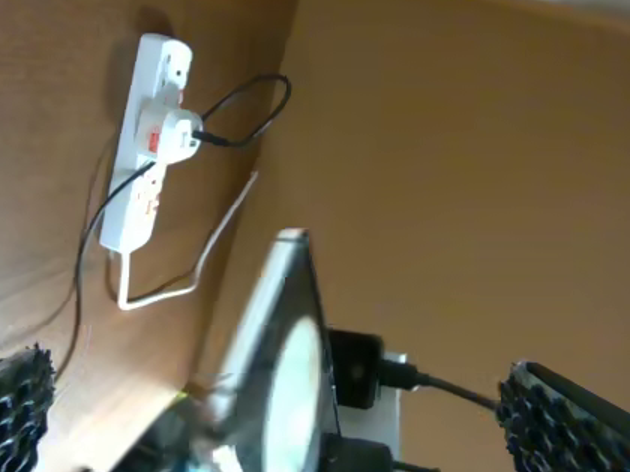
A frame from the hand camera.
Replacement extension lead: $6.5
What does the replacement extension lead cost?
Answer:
$6.5
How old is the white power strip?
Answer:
Can't tell from the photo.
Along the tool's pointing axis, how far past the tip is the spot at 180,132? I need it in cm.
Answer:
Approx. 34.2 cm.
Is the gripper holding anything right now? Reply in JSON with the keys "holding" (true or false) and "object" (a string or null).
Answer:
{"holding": false, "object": null}
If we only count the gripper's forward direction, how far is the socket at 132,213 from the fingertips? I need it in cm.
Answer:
Approx. 34.4 cm.
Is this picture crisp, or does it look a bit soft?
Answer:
It looks somewhat soft and blurry, especially around the object at the bottom centre.
